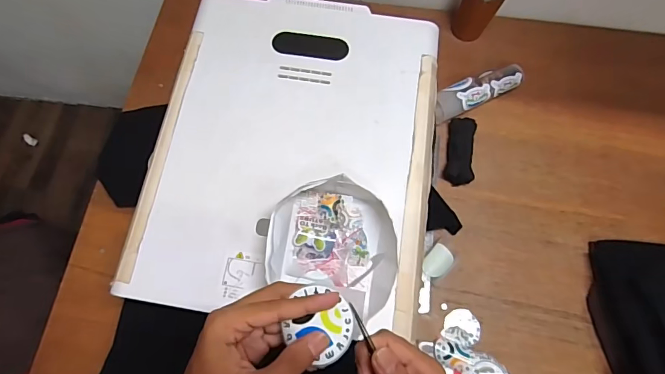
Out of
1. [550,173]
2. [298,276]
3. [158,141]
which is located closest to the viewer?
[298,276]

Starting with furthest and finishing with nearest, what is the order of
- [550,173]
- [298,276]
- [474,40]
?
[474,40] > [550,173] > [298,276]

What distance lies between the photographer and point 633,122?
86.0 centimetres

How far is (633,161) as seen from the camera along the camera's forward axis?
0.82 meters

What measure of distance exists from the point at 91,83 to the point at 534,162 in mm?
1747

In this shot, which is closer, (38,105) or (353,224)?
(353,224)

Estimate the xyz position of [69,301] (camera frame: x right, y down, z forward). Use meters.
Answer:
(-0.433, 0.188, 0.664)

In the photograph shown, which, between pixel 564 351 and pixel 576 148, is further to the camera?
pixel 576 148

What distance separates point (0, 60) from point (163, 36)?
4.084ft

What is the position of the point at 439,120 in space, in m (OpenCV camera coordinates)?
(0.196, -0.124, 0.787)

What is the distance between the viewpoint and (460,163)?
0.77 meters

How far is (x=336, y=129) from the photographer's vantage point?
625 mm

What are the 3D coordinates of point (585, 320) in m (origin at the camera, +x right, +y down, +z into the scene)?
(0.406, 0.214, 0.720)

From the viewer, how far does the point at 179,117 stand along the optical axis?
612 millimetres

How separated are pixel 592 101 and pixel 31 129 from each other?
1930 millimetres

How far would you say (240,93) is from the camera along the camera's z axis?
63.3cm

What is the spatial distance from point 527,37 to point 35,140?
178.7 centimetres

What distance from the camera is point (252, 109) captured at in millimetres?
626

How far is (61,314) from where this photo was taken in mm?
657

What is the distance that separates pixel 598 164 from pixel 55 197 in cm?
170.1

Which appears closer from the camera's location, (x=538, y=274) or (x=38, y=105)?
(x=538, y=274)

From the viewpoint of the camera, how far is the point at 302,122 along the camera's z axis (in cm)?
62.5

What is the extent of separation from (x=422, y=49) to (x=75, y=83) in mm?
1618
